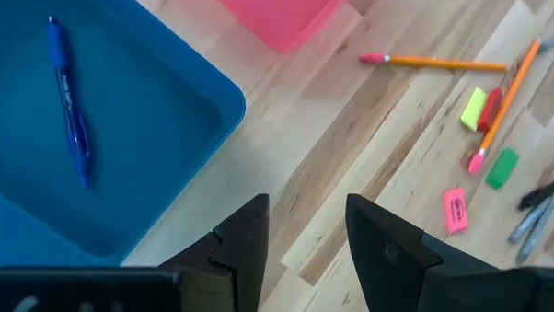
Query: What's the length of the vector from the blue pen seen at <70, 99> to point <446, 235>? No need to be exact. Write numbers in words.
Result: three hundred ninety-two millimetres
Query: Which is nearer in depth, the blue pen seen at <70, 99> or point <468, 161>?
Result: the blue pen seen at <70, 99>
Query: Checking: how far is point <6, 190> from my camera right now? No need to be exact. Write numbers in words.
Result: two hundred forty millimetres
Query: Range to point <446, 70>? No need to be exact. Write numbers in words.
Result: three hundred thirty-three millimetres
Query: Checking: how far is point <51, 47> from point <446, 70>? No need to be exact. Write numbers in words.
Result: three hundred eighty-seven millimetres
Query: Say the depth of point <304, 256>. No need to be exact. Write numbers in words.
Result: two hundred ninety-one millimetres
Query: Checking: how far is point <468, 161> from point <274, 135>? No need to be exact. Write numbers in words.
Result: two hundred thirty millimetres
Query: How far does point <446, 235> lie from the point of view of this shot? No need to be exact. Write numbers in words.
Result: three hundred twenty-six millimetres
